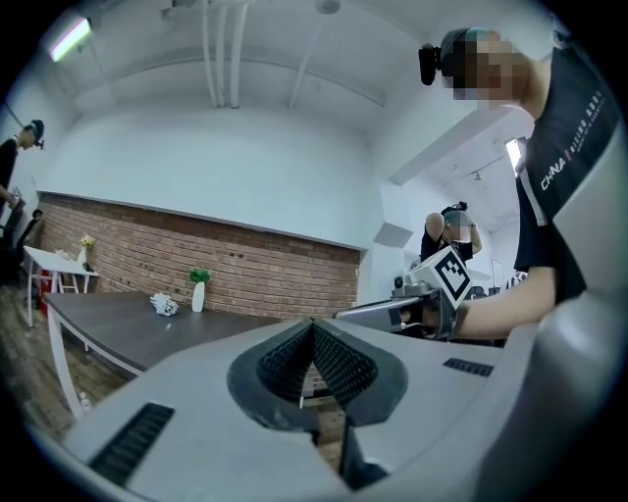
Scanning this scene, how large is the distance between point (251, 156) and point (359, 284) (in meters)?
1.591

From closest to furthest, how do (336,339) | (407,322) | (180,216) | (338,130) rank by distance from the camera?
(336,339) → (407,322) → (180,216) → (338,130)

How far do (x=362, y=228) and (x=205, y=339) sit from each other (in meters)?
1.423

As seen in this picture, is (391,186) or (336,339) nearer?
(336,339)

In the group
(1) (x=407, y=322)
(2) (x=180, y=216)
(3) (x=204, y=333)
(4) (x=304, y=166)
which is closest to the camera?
(1) (x=407, y=322)

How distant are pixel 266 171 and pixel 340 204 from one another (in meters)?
0.751

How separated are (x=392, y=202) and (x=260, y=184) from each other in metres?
1.210

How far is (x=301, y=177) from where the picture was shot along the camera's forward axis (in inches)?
50.84

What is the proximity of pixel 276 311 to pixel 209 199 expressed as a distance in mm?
1033

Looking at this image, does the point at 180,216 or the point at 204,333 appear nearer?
the point at 204,333

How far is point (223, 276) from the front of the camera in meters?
1.035

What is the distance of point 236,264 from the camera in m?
1.089

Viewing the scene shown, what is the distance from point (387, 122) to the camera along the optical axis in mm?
1392

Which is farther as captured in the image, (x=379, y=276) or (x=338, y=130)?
(x=338, y=130)

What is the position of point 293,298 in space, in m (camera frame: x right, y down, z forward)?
(-0.162, 0.413, 1.179)

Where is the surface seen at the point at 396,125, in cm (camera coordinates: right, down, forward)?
(93.3, -137.9, 123.8)

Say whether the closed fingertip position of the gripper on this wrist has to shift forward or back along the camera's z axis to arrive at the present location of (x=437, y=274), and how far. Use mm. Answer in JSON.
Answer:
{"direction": "forward", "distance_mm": 32}

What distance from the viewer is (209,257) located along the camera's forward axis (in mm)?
1026

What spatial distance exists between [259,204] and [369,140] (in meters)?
1.798

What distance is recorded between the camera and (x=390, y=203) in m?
1.274

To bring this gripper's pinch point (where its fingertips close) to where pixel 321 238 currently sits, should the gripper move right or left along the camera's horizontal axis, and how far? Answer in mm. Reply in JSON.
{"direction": "right", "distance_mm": 57}

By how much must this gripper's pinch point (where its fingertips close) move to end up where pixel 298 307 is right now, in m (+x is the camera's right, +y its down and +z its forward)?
(-0.130, 0.436, 1.067)

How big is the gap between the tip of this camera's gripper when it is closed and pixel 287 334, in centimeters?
3.6

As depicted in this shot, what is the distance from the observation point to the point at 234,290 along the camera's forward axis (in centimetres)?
104.1

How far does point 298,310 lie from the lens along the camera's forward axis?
1.171 metres

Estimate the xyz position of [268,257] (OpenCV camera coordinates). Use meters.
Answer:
(-0.371, 0.071, 1.183)

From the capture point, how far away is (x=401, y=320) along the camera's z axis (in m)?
0.145
